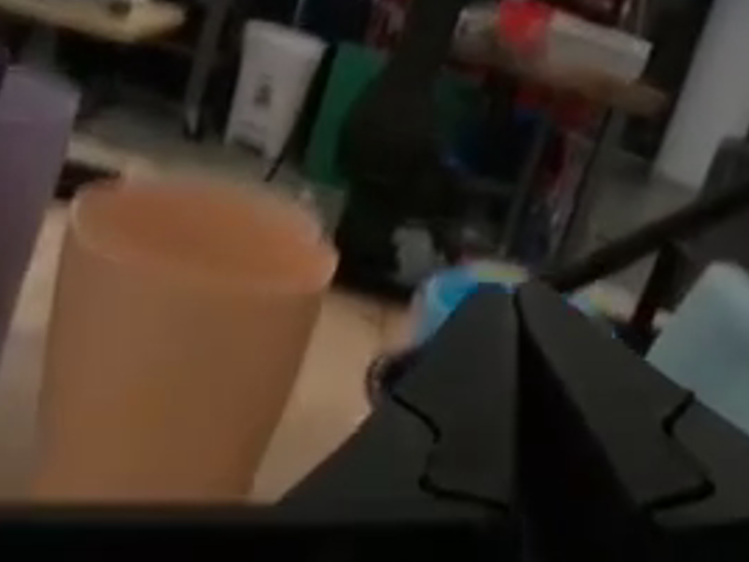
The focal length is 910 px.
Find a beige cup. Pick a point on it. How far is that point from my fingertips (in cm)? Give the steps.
Where the fingertips would meet: at (523, 339), depth ~ 11.0 cm
Beige cup: at (194, 281), depth ~ 25.0 cm
Forward = object depth - fingertip depth = 25.0 - 11.0 = 14.0 cm
Right of the fingertips ~ -7.8 cm
Down from the fingertips ~ 0.9 cm
Distance = sqrt(forward**2 + right**2 + down**2) = sqrt(14.0**2 + (-7.8)**2 + 0.9**2) = 16.1 cm
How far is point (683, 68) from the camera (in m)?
6.035
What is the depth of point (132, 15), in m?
2.657
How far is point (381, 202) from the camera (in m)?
0.761
